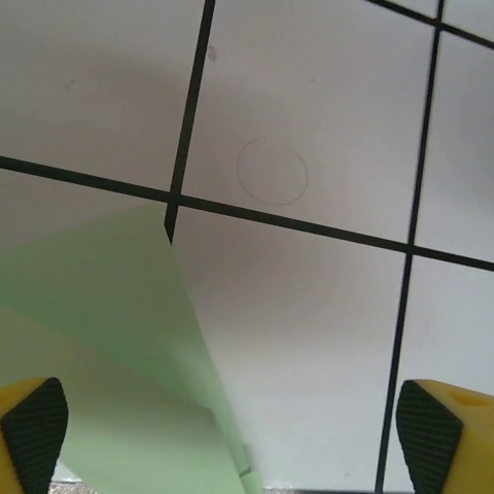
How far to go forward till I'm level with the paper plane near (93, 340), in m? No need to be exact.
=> 0.04
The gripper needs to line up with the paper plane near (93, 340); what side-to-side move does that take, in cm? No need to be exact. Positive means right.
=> -5
